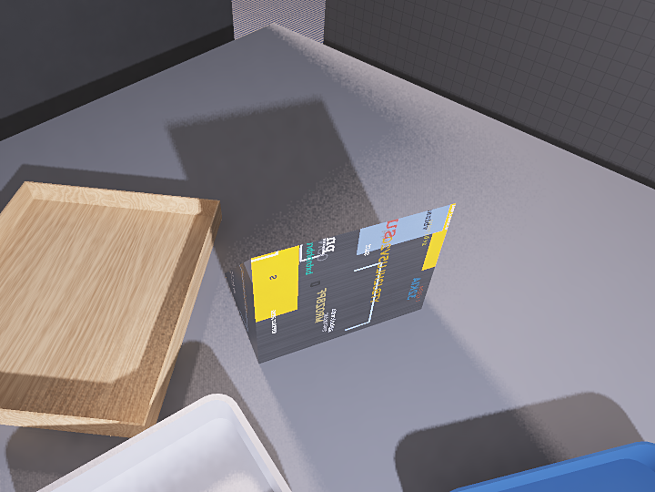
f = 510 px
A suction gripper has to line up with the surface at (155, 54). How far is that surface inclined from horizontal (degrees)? 90
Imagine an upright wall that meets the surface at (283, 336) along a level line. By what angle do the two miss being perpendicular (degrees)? 90
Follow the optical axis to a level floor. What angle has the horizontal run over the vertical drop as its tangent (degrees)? 43
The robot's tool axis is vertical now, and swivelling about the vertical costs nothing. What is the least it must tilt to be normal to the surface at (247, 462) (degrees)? 0
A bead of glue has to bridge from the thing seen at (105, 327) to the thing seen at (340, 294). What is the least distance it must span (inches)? 0.7
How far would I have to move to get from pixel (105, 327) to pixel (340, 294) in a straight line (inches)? 7.6
